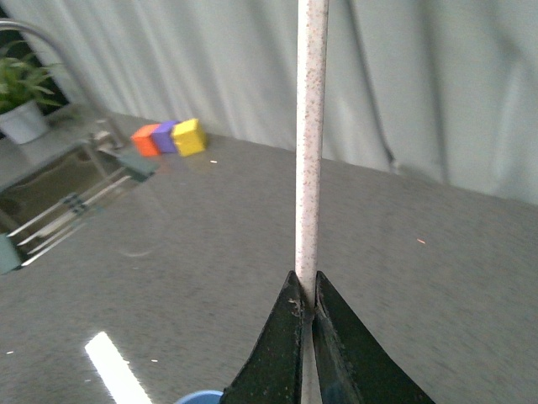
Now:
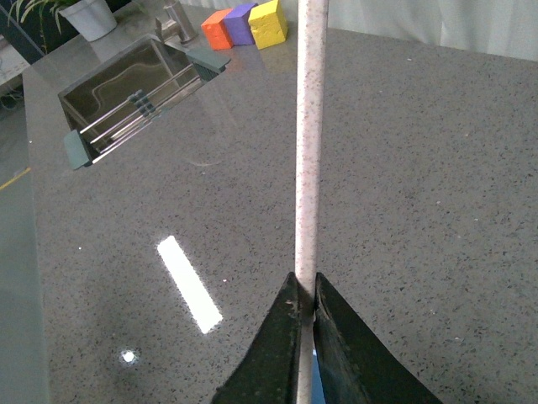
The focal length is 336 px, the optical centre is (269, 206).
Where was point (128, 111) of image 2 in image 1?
[60, 212]
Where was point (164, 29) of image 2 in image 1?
[97, 138]
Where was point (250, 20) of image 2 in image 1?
[174, 135]
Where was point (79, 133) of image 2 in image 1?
[8, 236]
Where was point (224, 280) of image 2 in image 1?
[154, 360]
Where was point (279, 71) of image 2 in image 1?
[199, 175]
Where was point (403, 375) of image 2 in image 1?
on the gripper
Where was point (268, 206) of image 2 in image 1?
[191, 292]
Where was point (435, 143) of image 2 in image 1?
hidden
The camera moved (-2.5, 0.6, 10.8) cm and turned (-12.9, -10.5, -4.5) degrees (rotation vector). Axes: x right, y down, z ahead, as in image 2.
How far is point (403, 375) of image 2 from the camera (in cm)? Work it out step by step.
Match in image 1: it moves with the camera, so can't triangulate
Depth ≈ 6.4 cm
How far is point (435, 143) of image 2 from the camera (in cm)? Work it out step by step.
Match in image 1: hidden, so can't triangulate
Depth ≈ 36.4 cm
